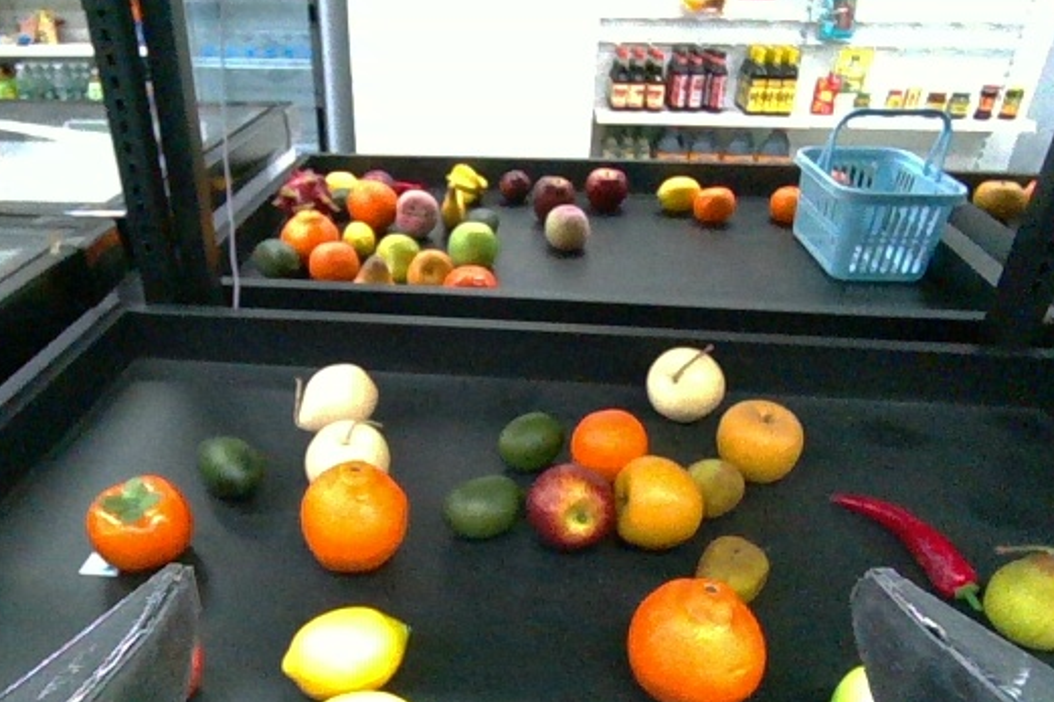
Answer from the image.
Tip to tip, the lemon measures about 3.8 inches.
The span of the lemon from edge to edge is 2.4 inches.
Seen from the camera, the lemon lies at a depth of 23.3 inches.
